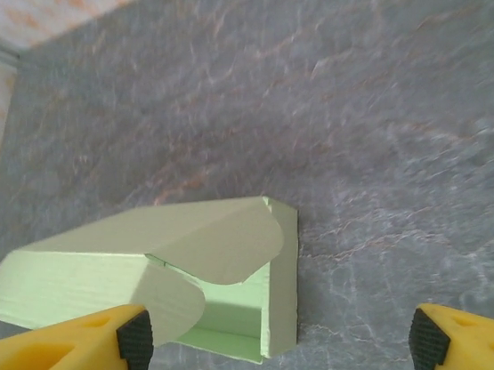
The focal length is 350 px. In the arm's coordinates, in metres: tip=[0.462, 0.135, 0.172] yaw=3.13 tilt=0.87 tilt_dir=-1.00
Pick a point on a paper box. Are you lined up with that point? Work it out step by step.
Paper box: pixel (210, 265)
Where the gripper would land, going straight down: (412, 292)
Error right in the picture: about -0.076 m
Error up in the picture: about 0.016 m
Picture right, in the arm's axes = (cos(yaw), sin(yaw)) = (cos(3.13), sin(3.13)) = (-1.000, 0.012)
Picture up, in the arm's axes = (-sin(yaw), cos(yaw)) = (-0.012, -1.000)
Move = error right * picture right + error up * picture up = -0.076 * (-1.000, 0.012) + 0.016 * (-0.012, -1.000) = (0.076, -0.017) m
New position = tip + move = (0.462, 0.135) + (0.076, -0.017) = (0.538, 0.118) m
Distance to move = sqrt(0.076^2 + (-0.017)^2) = 0.078 m
Lined up (within 0.02 m)? 0.078 >= 0.02, so no
